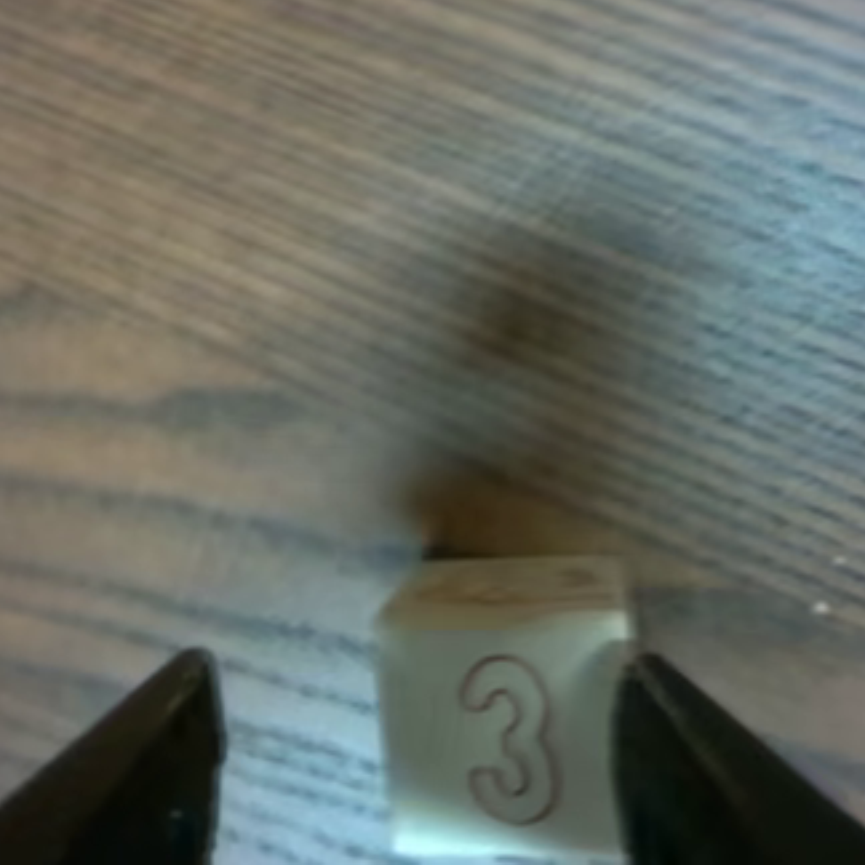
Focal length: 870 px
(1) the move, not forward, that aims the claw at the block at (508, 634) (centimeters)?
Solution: 1.0 centimeters right, 0.7 centimeters up
